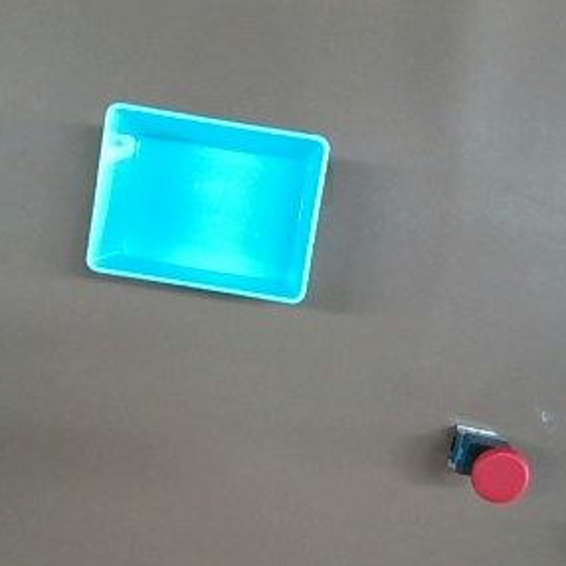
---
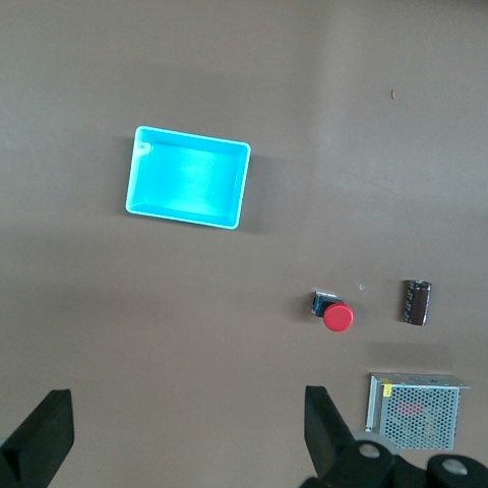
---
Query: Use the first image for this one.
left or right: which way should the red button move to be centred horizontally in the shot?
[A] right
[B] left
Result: [B] left
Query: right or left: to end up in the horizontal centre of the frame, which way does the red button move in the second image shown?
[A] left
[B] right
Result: [A] left
